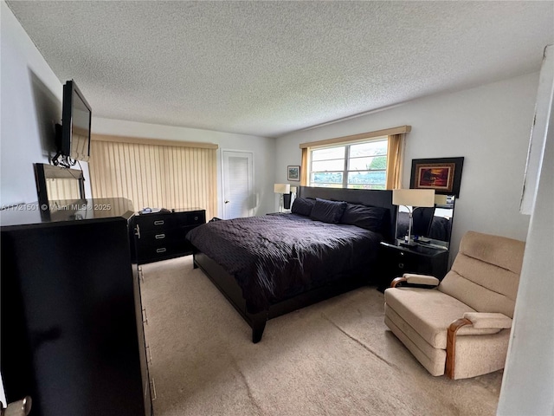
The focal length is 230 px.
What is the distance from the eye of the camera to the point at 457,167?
8.80 feet

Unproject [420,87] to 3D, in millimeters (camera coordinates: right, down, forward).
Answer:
(1605, -1353, 2533)

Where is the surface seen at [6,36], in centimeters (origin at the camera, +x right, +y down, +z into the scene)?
(-149, -94, 125)

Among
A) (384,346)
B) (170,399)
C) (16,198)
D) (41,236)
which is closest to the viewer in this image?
(41,236)

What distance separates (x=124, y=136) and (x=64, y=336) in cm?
389

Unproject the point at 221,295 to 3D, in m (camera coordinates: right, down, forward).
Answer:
(-0.67, 1.06, 2.73)

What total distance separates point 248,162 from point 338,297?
3.80 m

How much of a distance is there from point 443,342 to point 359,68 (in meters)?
2.30

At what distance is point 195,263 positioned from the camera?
3.52 meters

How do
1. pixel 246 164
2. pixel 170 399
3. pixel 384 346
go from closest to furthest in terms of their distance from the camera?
pixel 170 399
pixel 384 346
pixel 246 164

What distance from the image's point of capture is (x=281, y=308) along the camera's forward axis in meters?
2.25

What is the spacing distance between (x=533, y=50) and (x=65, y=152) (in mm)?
3614

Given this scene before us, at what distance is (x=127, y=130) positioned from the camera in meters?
3.93

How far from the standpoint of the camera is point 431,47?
1732 mm

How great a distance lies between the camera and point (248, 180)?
5.52m

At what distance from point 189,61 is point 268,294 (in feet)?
6.95

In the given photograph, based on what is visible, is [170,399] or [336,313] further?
[336,313]

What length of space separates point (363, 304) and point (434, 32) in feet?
8.21

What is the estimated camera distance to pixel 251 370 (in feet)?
5.54

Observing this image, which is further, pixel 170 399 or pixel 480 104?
pixel 480 104

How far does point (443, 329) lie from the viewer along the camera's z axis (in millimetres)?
1575

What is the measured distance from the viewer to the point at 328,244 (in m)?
2.50

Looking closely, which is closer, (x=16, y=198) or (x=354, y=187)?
(x=16, y=198)
